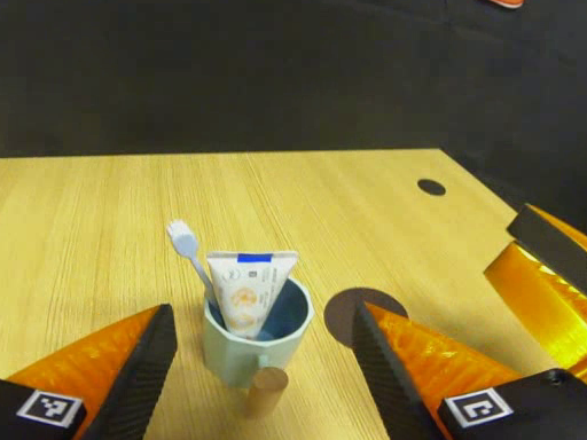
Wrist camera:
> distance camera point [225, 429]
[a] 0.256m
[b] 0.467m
a
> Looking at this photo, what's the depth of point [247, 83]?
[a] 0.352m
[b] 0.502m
b
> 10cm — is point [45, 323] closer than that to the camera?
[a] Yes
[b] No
b
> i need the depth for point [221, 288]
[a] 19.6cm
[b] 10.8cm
a
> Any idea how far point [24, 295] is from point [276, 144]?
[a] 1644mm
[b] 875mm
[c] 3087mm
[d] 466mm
d
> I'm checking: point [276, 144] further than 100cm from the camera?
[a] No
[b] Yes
a
